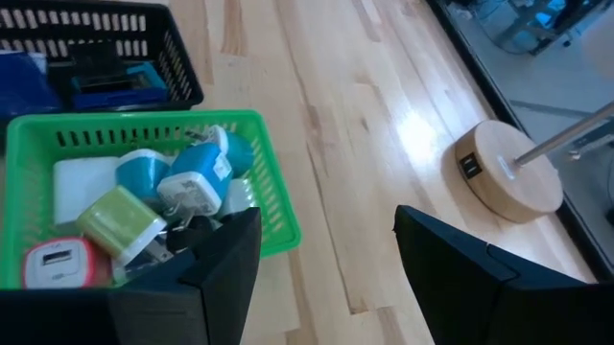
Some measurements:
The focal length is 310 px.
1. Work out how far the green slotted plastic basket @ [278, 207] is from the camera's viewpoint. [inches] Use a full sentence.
The z-distance from the camera to the green slotted plastic basket @ [278, 207] is 8.7 in.
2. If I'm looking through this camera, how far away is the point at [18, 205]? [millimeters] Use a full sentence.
From where the picture was taken, the point at [18, 205] is about 159 mm away.
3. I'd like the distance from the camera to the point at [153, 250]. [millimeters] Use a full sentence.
Along the camera's viewing axis, the point at [153, 250] is 172 mm out.
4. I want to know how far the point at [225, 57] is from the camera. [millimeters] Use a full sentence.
From the lens, the point at [225, 57] is about 344 mm away.
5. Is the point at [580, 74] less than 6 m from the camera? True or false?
true
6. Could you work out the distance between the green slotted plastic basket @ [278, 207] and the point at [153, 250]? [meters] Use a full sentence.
From the green slotted plastic basket @ [278, 207] to the point at [153, 250] it is 0.083 m.
